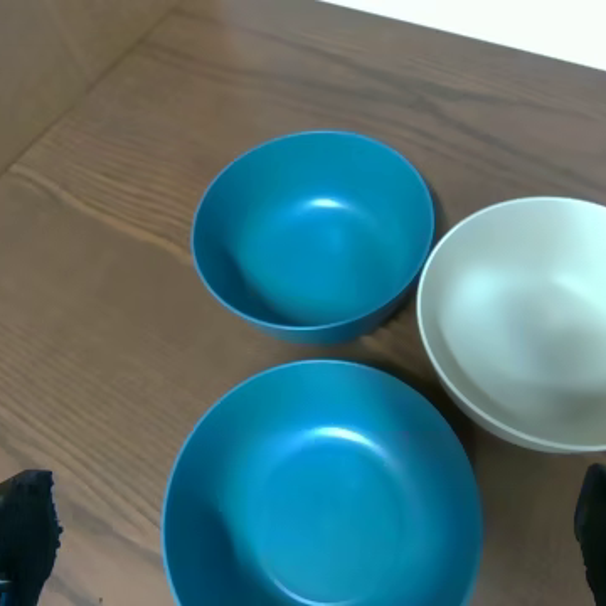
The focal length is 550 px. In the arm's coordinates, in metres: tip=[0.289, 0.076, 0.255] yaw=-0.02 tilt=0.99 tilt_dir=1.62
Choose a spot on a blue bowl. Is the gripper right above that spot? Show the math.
Blue bowl: pixel (322, 505)
Going straight down, the gripper lands at: (345, 584)
Error right in the picture ≈ -0.013 m
Error up in the picture ≈ 0.044 m
Picture right, in the arm's axes = (cos(yaw), sin(yaw)) = (cos(-0.02), sin(-0.02)) = (1.000, -0.020)
Picture up, in the arm's axes = (-sin(yaw), cos(yaw)) = (0.020, 1.000)
Move = error right × picture right + error up × picture up = -0.013 × (1.000, -0.020) + 0.044 × (0.020, 1.000) = (-0.012, 0.044) m
New position = tip + move = (0.289, 0.076) + (-0.012, 0.044) = (0.277, 0.120) m
Distance to move = √((-0.012)² + 0.044²) = 0.046 m
Lined up (within 0.02 m)? 0.046 ≥ 0.02, so no
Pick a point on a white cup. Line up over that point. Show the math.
White cup: pixel (568, 313)
Going straight down, the gripper lands at: (345, 584)
Error right in the picture ≈ 0.164 m
Error up in the picture ≈ 0.173 m
Picture right, in the arm's axes = (cos(yaw), sin(yaw)) = (cos(-0.02), sin(-0.02)) = (1.000, -0.020)
Picture up, in the arm's axes = (-sin(yaw), cos(yaw)) = (0.020, 1.000)
Move = error right × picture right + error up × picture up = 0.164 × (1.000, -0.020) + 0.173 × (0.020, 1.000) = (0.167, 0.170) m
New position = tip + move = (0.289, 0.076) + (0.167, 0.170) = (0.456, 0.246) m
Distance to move = √(0.167² + 0.170²) = 0.238 m
Lined up before the move (within 0.02 m)? 0.238 ≥ 0.02, so no
